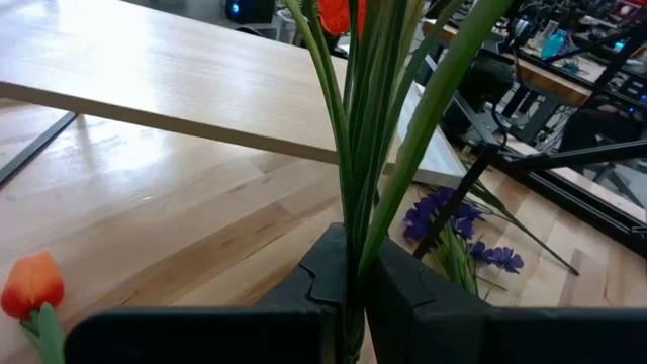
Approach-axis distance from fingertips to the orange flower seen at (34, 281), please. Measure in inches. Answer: To be level with the orange flower seen at (34, 281), the gripper must still advance 3.6in.
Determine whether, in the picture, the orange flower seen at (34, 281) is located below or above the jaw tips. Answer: The orange flower seen at (34, 281) appears below the jaw tips in the picture.
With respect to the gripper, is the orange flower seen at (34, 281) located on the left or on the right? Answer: Relative to the gripper, the orange flower seen at (34, 281) is on the left.
